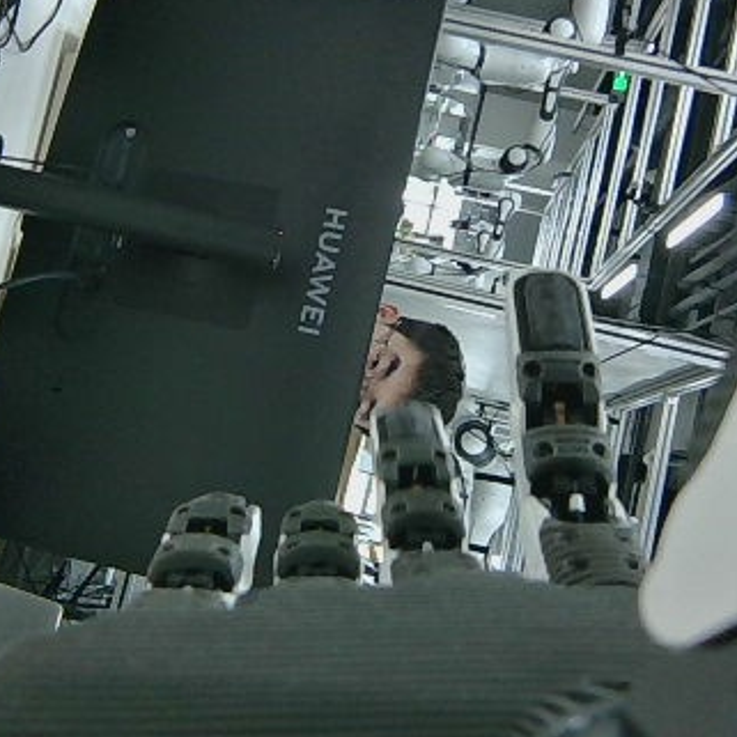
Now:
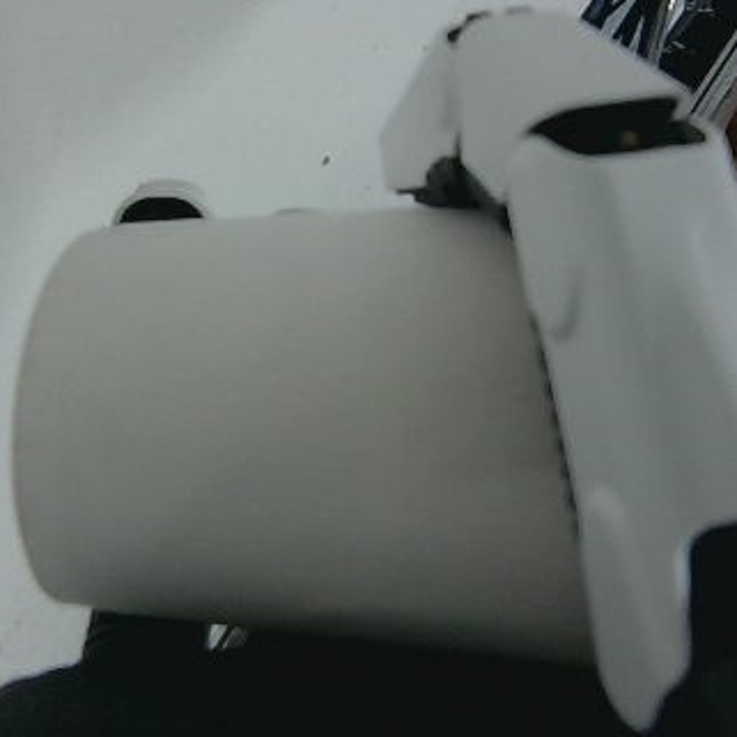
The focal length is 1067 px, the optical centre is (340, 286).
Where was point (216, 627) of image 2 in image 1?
out of view
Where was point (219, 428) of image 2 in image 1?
out of view
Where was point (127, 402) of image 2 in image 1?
out of view
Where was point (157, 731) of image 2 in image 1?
out of view
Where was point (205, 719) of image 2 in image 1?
out of view
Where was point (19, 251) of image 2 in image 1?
out of view
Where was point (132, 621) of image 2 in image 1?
out of view
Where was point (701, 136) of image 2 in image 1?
on the gripper
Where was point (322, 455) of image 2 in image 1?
out of view
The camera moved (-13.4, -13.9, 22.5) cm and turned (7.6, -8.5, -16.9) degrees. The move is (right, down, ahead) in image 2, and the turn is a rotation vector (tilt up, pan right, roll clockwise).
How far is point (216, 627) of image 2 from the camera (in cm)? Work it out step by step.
Same point in image 1: out of view, so can't triangulate
Depth by eye ≈ 12.0 cm
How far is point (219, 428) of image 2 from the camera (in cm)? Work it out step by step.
Same point in image 1: out of view, so can't triangulate
Depth by eye ≈ 10.8 cm
